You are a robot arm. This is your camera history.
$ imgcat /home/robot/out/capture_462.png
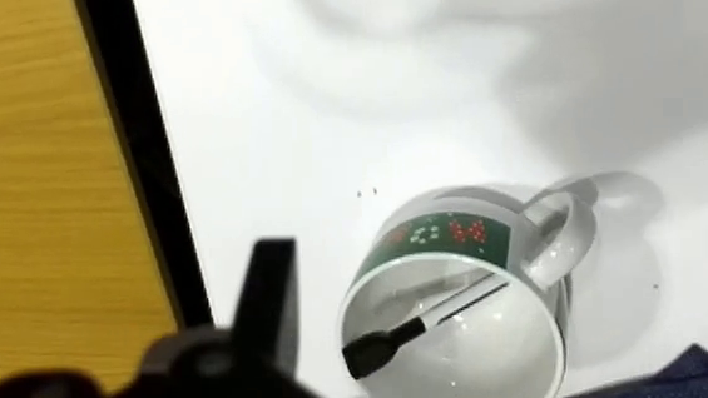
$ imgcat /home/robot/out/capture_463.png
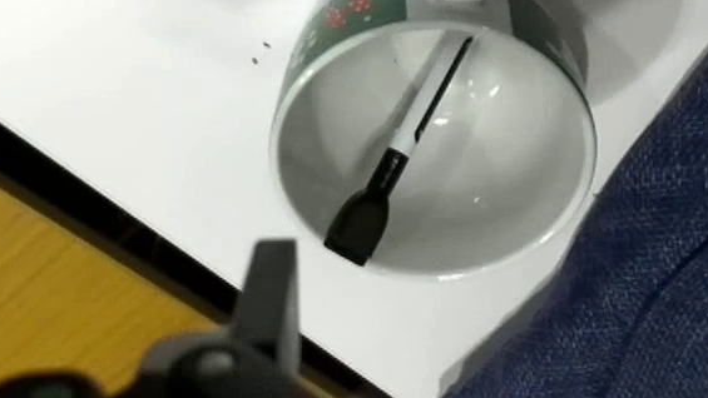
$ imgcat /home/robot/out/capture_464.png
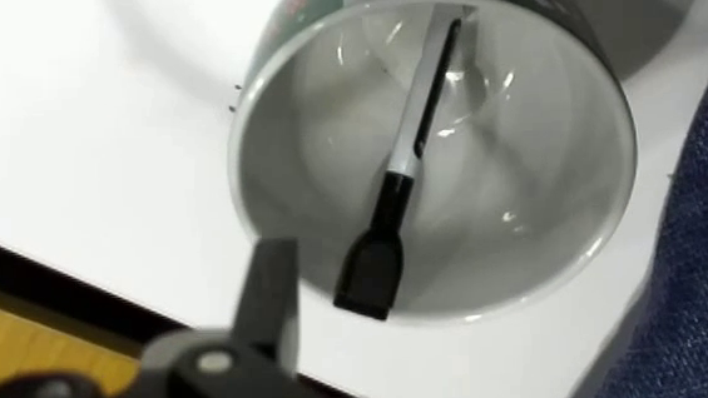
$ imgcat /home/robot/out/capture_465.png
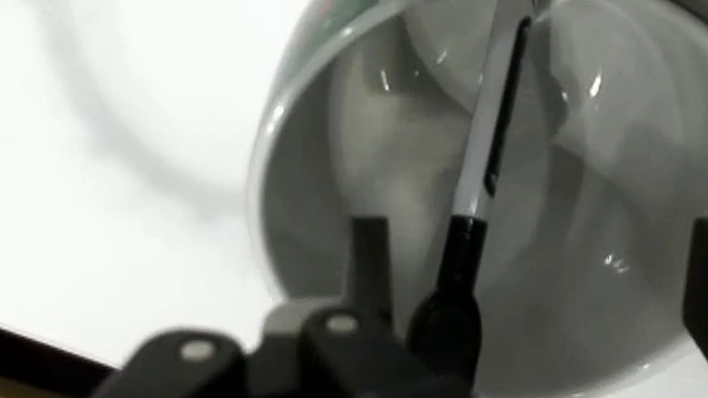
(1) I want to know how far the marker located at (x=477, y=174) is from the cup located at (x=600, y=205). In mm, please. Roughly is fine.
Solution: 51 mm
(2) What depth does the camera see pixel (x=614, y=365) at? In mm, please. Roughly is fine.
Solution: 225 mm
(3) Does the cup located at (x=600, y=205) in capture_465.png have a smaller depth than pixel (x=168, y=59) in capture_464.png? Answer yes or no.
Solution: Yes
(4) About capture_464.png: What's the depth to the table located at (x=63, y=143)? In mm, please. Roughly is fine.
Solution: 363 mm
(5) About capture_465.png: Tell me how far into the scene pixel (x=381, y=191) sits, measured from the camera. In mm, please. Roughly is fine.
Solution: 251 mm
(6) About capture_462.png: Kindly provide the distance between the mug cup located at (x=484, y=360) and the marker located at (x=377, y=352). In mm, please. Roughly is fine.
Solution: 80 mm
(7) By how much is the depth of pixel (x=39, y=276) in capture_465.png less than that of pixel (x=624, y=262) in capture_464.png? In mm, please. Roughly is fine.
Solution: 73 mm
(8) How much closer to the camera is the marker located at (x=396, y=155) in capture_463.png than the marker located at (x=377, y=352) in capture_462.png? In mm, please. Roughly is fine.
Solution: 131 mm
